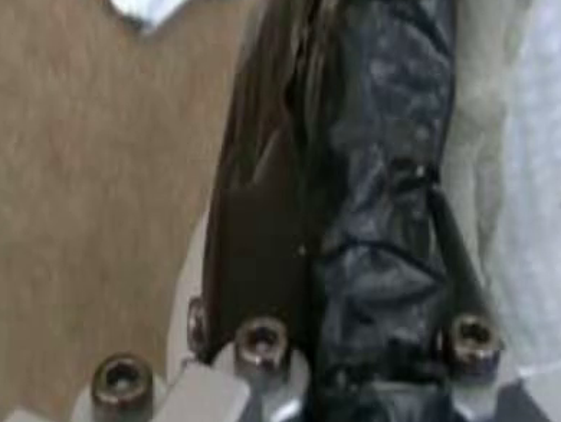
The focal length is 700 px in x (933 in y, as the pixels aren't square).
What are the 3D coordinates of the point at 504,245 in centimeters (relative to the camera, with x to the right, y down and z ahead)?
(3.6, 0.4, 11.7)

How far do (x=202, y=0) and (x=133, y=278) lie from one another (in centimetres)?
21.6

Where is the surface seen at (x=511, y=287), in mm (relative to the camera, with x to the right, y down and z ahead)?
(39, 10, 121)

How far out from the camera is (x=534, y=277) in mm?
121

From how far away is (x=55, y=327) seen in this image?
0.530 m

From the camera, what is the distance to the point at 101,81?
596 mm

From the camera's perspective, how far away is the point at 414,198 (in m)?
0.098

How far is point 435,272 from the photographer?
97 millimetres

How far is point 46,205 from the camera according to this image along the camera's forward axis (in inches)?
21.64

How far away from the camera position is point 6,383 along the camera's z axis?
0.504 m

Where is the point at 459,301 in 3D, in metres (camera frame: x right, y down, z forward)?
(0.025, 0.009, 0.099)

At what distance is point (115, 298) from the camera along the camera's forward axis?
0.556m

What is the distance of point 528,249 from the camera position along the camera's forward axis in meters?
0.118
